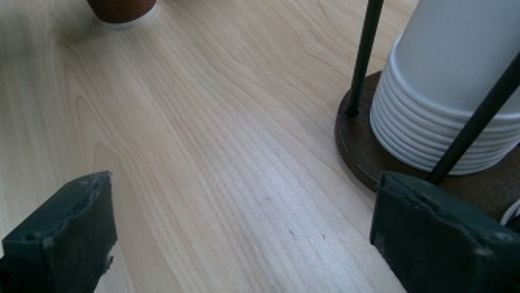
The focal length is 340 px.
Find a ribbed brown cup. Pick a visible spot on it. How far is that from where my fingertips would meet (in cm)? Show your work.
Where the fingertips would meet: at (242, 191), depth: about 11.2 cm
Ribbed brown cup: at (119, 3), depth: about 30.4 cm
Ahead = object depth - fingertip depth = 30.4 - 11.2 = 19.2 cm
Right of the fingertips: about -9.6 cm
Down from the fingertips: about -15.9 cm
Straight-line distance = sqrt(ahead^2 + right^2 + down^2) = sqrt(19.2^2 + (-9.6)^2 + (-15.9)^2) = 26.7 cm
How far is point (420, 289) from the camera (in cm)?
7.9
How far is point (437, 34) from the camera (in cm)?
14.0
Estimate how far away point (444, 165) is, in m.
0.16
